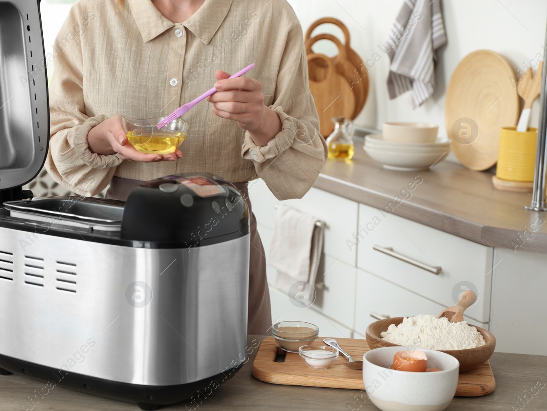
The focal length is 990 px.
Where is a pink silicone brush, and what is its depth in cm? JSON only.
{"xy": [197, 100], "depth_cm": 146.3}
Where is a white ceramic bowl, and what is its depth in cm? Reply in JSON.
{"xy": [410, 384], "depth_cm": 118.3}
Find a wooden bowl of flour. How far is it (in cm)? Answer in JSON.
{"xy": [459, 354], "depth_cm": 127.9}
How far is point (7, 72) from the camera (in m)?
1.39
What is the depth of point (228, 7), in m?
1.67
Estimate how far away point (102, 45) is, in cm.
165.1
